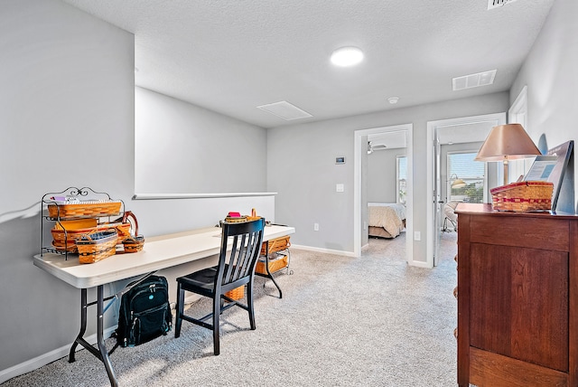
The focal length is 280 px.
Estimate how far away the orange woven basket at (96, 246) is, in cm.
151.8
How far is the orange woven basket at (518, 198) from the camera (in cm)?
133.5
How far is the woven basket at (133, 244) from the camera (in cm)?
177.7
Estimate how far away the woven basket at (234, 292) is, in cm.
265.8
